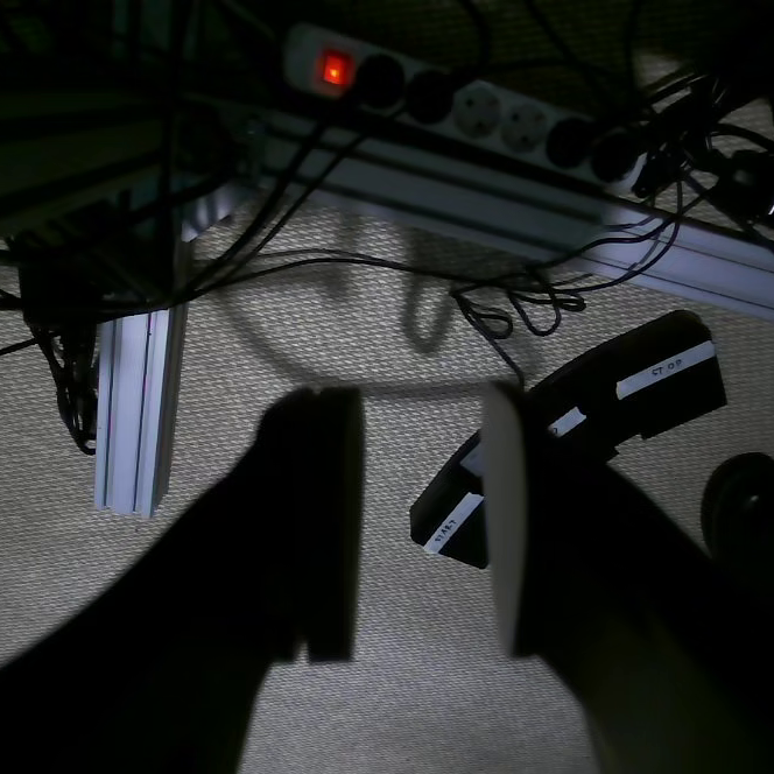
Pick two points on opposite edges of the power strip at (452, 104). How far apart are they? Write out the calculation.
True size ≈ 31.3 cm
Endpoints: (283, 50), (640, 165)
Size in the image = √((640 − 283)² + (165 − 50)²) = 375 px
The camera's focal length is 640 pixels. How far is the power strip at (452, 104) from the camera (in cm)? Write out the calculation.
Depth = focal length × true size / size in the image = 640 × 31.3 / 375 = 53.4 cm
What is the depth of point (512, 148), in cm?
54.8
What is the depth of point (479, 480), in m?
0.701
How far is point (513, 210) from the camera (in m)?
0.562
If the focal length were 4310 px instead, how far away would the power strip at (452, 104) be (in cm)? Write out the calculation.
Depth = focal length × true size / size in the image = 4310 × 31.3 / 375 = 359.7 cm
